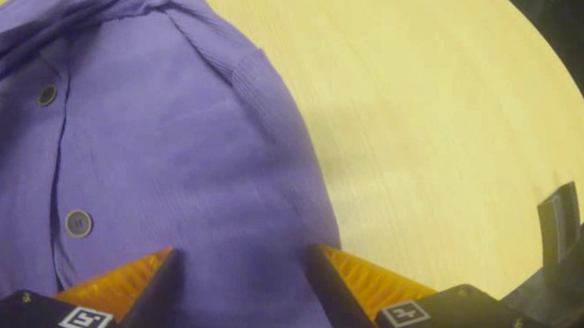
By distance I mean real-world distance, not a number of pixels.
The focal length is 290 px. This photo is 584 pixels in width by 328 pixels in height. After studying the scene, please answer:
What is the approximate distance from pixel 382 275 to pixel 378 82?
0.496 feet

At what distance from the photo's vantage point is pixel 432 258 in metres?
0.16

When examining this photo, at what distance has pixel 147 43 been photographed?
7.59 inches

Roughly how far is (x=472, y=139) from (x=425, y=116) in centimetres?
4.7

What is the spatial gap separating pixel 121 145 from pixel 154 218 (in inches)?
2.47

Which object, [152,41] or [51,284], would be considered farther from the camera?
[152,41]

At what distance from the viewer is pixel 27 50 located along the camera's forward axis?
0.17 m

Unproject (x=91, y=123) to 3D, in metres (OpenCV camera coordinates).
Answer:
(-0.146, -0.030, 0.169)

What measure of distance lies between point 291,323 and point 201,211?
0.09 m

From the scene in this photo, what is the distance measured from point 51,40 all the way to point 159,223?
0.791 feet

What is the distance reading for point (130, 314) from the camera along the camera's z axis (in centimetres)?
7.5

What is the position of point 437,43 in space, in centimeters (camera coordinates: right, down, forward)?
(14.1, -11.7, 21.8)

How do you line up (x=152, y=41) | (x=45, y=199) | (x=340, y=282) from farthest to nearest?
(x=152, y=41) > (x=45, y=199) > (x=340, y=282)

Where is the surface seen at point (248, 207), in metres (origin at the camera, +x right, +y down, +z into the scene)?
(-0.024, 0.029, 0.158)

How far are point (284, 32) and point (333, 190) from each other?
0.15 meters

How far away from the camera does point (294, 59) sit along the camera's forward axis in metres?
0.20

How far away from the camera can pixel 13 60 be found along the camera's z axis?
0.17 meters

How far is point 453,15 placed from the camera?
0.775ft

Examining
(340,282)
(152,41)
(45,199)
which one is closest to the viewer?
(340,282)

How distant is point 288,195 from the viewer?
162 millimetres

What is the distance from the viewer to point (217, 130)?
0.17m
